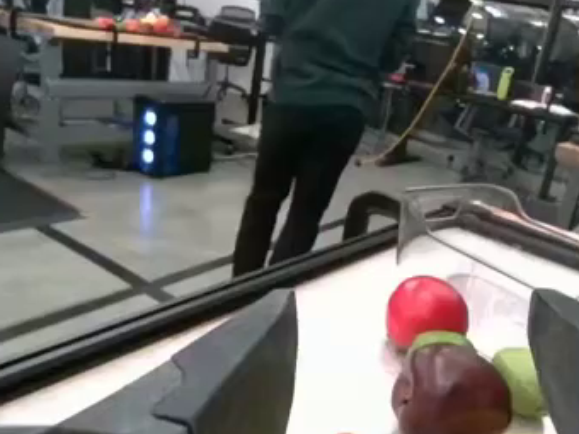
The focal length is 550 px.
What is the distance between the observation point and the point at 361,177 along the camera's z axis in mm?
3839

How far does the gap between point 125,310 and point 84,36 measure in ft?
4.85

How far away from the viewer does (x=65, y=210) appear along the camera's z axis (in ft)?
9.08

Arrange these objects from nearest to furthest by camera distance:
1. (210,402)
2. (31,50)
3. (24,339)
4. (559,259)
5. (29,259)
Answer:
(210,402)
(559,259)
(24,339)
(29,259)
(31,50)

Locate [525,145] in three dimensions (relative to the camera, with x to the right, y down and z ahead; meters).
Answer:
(1.747, -0.531, 3.895)

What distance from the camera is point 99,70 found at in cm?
336.5

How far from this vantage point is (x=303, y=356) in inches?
17.64

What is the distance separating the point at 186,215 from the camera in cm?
289.6

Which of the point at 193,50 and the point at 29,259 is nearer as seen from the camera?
the point at 29,259

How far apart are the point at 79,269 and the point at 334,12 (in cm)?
137.2

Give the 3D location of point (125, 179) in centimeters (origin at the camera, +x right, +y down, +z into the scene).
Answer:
(-92.9, -21.5, 332.6)

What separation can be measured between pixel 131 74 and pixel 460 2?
8.387ft

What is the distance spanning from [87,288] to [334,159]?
1.02 metres

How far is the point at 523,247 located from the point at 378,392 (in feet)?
1.34

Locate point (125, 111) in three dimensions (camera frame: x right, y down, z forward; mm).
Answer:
(-979, -640, 3504)

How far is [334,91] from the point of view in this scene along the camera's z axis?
1.68 m

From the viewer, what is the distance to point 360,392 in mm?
411

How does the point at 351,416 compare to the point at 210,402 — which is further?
the point at 351,416

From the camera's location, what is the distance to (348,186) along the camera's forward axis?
363.4 centimetres

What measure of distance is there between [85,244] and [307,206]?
1.09 metres

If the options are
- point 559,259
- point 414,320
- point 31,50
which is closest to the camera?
point 414,320

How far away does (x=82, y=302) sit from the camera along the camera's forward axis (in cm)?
199.5

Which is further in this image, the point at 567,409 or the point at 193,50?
the point at 193,50
